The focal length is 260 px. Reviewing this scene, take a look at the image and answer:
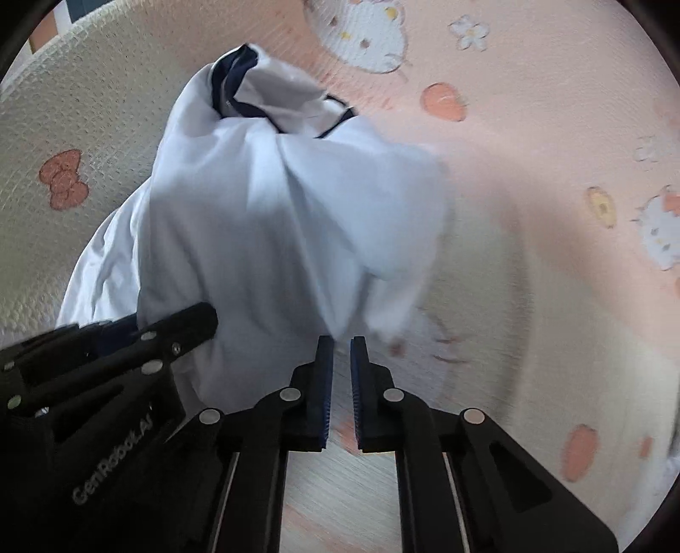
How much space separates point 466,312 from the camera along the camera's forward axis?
189 mm

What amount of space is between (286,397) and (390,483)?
0.123 m

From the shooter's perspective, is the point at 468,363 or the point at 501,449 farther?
the point at 468,363

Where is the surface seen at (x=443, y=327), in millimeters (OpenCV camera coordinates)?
(79, 32, 184)

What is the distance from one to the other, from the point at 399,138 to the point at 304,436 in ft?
1.084

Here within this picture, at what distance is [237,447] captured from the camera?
62 mm

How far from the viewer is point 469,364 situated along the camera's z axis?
0.562 ft

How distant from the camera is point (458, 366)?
6.74 inches

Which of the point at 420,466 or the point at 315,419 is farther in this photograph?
the point at 315,419

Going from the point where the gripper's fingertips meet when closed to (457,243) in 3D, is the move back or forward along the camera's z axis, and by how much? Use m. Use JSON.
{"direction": "forward", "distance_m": 0.089}

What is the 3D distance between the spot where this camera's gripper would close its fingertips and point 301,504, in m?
0.116

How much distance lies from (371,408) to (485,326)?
0.150 m

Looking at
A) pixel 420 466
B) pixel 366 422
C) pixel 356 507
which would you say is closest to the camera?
pixel 420 466

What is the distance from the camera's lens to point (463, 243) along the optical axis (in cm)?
21.9

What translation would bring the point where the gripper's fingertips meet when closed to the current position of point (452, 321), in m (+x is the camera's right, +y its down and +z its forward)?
(0.087, -0.008, 0.057)

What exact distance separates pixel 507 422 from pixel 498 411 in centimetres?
1.5

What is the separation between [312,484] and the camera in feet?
0.450

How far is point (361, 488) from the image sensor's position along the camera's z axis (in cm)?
13.5

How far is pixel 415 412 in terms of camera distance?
71 millimetres

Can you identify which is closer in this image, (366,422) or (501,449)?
(501,449)

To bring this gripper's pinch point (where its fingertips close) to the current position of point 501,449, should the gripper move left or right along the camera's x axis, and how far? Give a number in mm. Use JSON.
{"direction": "right", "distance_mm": 46}

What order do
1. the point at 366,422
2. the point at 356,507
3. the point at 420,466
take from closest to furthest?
the point at 420,466 < the point at 366,422 < the point at 356,507

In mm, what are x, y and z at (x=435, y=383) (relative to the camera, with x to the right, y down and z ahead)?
(69, 70, 167)

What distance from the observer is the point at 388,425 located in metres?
0.071

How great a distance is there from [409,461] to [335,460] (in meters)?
0.119

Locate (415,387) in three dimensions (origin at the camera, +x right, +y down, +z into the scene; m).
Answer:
(0.054, 0.071, 0.166)

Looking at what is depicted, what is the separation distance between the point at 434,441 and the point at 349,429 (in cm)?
11.2
